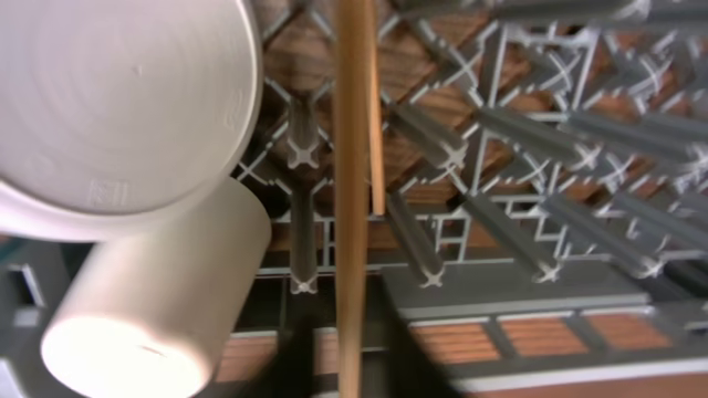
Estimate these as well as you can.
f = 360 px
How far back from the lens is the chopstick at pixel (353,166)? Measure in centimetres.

approx. 7.7cm

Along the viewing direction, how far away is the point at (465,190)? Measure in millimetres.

approx. 220mm

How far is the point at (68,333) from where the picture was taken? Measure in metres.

approx. 0.117m

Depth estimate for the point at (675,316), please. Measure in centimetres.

approx. 21.5cm

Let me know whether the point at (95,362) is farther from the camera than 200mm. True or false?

false

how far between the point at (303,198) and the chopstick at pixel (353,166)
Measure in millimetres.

approx. 128mm

